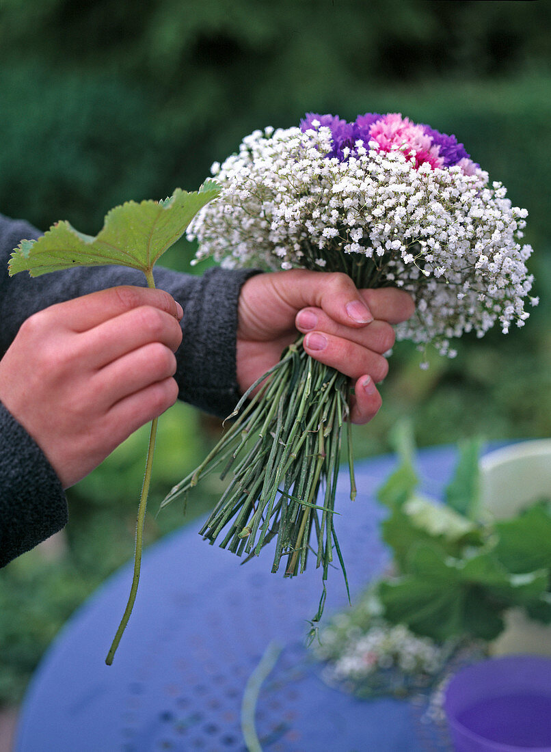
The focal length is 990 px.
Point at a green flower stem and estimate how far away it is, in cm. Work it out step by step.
Pixel: (138, 525)
Edges: (111, 663), (150, 272)
Apparent span = sqrt((150 - 111)**2 + (663 - 272)**2) = 393 px
True span ~ 22.2 cm
Distance from the camera = focal length * true span / apparent span = 990 * 22.2 / 393 = 55.9 cm
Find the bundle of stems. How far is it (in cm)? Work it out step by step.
Pixel: (284, 461)
Edges: (257, 554), (341, 256)
Apparent span = sqrt((341 - 257)**2 + (554 - 256)**2) = 310 px
True span ~ 18.8 cm
Distance from the camera = focal length * true span / apparent span = 990 * 18.8 / 310 = 60.0 cm
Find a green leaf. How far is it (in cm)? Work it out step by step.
Pixel: (115, 236)
Edges: (9, 269), (218, 193)
Apparent span = sqrt((218 - 9)**2 + (269 - 193)**2) = 222 px
True span ~ 12.0 cm
Distance from the camera = focal length * true span / apparent span = 990 * 12.0 / 222 = 53.5 cm
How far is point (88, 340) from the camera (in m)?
0.544
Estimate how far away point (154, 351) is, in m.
0.556
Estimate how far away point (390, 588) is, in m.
0.680
